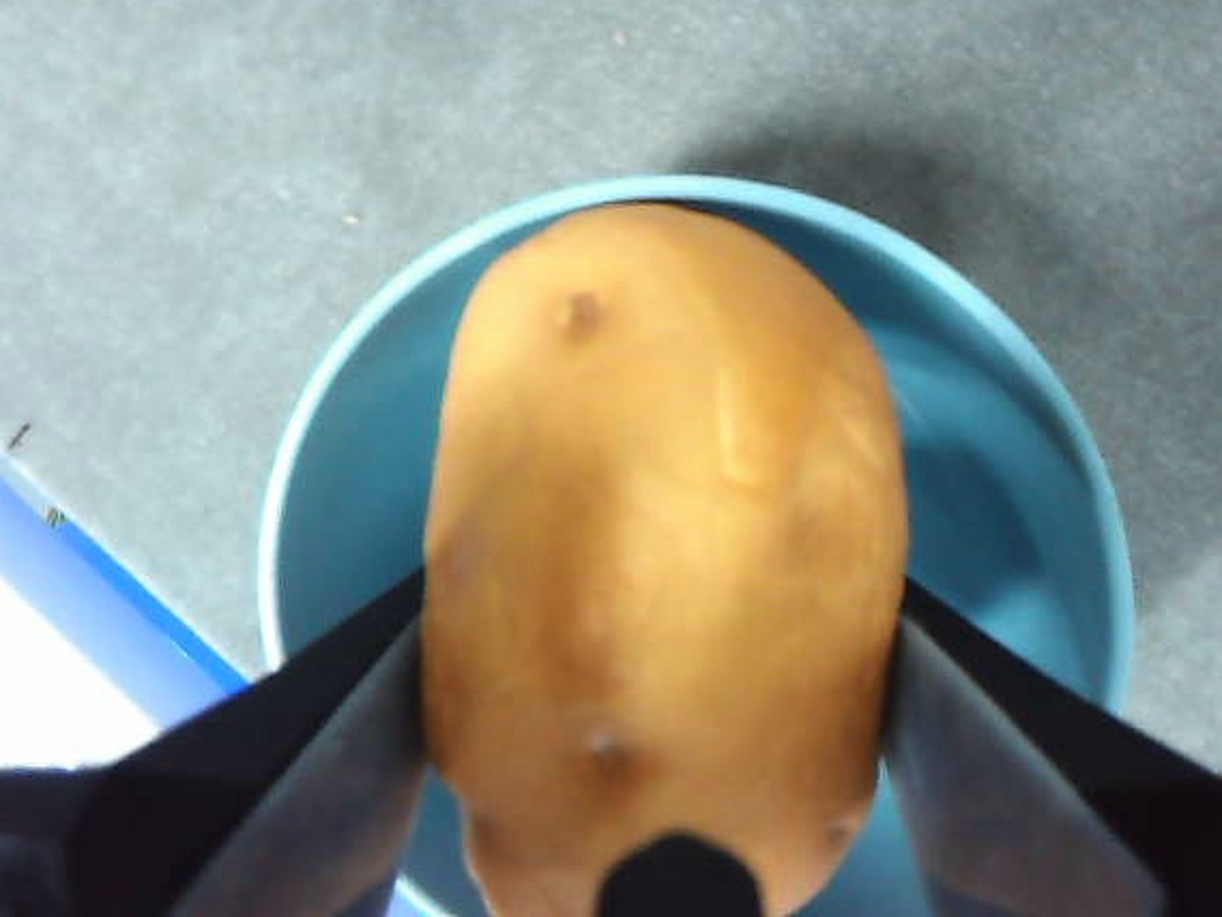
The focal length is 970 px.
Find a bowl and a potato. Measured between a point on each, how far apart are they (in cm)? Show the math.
Bowl: at (1021, 546), depth ~ 15.7 cm
Potato: at (666, 520), depth ~ 8.9 cm
Gap across the image ~ 5.9 cm
Depth gap = 15.7 - 8.9 = 6.8 cm
Distance = sqrt(gap across the image**2 + depth gap**2) = sqrt(5.9**2 + 6.8**2) = 9.0 cm
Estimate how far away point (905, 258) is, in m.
0.129
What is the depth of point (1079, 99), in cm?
16.4
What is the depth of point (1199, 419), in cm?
17.3
